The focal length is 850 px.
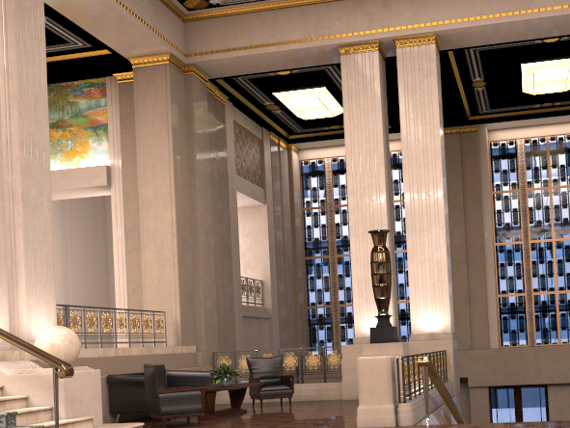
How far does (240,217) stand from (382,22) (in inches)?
280

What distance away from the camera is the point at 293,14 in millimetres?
15950

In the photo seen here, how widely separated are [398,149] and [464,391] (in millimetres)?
6598

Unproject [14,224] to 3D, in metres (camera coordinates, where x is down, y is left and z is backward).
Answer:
(0.15, 3.35, -10.95)

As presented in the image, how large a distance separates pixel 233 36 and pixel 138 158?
2.86 meters

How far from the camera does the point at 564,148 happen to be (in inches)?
847

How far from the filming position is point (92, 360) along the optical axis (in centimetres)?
1200

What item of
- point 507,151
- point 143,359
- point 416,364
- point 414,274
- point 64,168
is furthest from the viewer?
point 507,151

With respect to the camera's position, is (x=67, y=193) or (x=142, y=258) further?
(x=67, y=193)

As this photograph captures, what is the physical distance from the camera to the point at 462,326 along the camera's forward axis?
68.8 ft

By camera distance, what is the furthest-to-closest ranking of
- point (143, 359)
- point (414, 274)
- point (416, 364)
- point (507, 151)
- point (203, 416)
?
point (507, 151) > point (414, 274) > point (143, 359) > point (203, 416) > point (416, 364)

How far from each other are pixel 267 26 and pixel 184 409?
26.1ft

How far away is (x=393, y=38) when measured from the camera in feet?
50.7

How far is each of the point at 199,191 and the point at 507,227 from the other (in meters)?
9.12

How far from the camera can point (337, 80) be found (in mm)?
18242

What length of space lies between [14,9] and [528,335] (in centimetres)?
1475

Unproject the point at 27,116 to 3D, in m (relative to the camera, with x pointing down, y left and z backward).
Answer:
(-1.21, 3.26, -11.34)

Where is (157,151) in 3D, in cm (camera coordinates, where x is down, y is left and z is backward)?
(-109, 227, -1575)

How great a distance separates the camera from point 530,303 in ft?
69.5

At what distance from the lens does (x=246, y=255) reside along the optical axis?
819 inches

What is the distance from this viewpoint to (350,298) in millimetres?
22571

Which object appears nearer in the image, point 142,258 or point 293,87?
point 142,258

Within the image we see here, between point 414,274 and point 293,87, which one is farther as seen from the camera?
point 293,87
